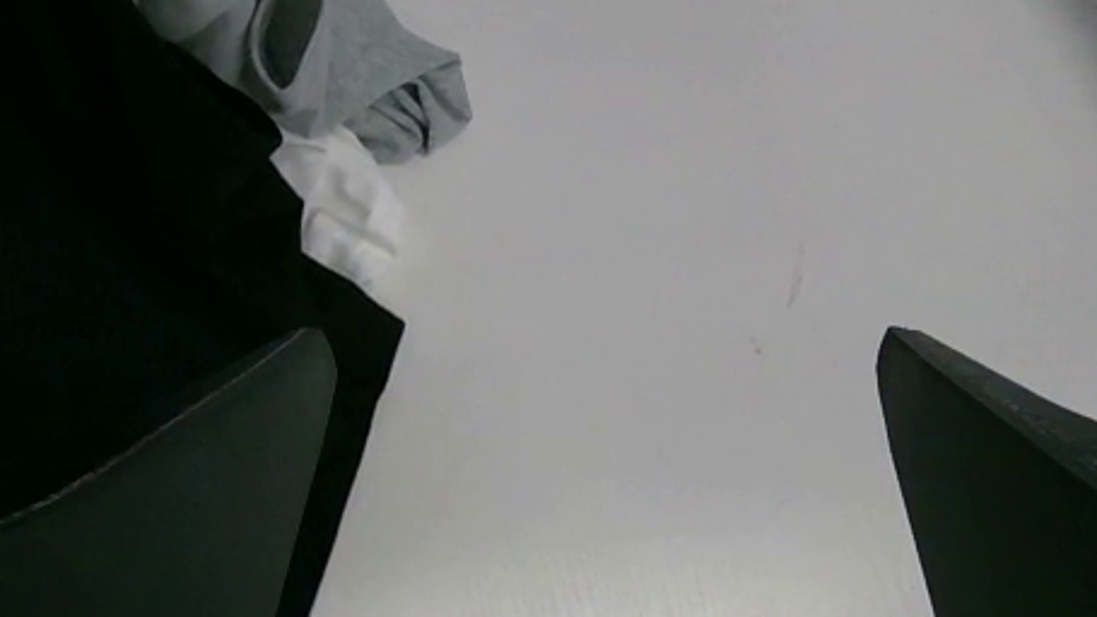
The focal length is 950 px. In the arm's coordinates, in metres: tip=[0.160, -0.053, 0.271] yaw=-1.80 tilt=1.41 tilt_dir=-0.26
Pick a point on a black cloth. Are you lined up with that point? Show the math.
Black cloth: at (116, 213)
Spot straight below the gripper: (467, 607)
Error right in the image ≈ -0.151 m
Error up in the image ≈ 0.128 m
Image right, in the arm's axes = (cos(yaw), sin(yaw)) = (cos(-1.80), sin(-1.80)) = (-0.227, -0.974)
Image up, in the arm's axes = (-sin(yaw), cos(yaw)) = (0.974, -0.227)
Move = error right × image right + error up × image up = -0.151 × (-0.227, -0.974) + 0.128 × (0.974, -0.227) = (0.159, 0.118) m
New position = tip + move = (0.160, -0.053) + (0.159, 0.118) = (0.319, 0.065) m
Length of the move = √(0.159² + 0.118²) = 0.198 m
Lined up (within 0.02 m)? 0.198 ≥ 0.02, so no
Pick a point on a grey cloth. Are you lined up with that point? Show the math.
Grey cloth: at (321, 49)
Spot straight below the gripper: (467, 607)
Error right in the image ≈ -0.078 m
Error up in the image ≈ 0.178 m
Image right, in the arm's axes = (cos(yaw), sin(yaw)) = (cos(-1.80), sin(-1.80)) = (-0.227, -0.974)
Image up, in the arm's axes = (-sin(yaw), cos(yaw)) = (0.974, -0.227)
Move = error right × image right + error up × image up = -0.078 × (-0.227, -0.974) + 0.178 × (0.974, -0.227) = (0.191, 0.036) m
New position = tip + move = (0.160, -0.053) + (0.191, 0.036) = (0.351, -0.017) m
Length of the move = √(0.191² + 0.036²) = 0.194 m
Lined up (within 0.02 m)? 0.194 ≥ 0.02, so no
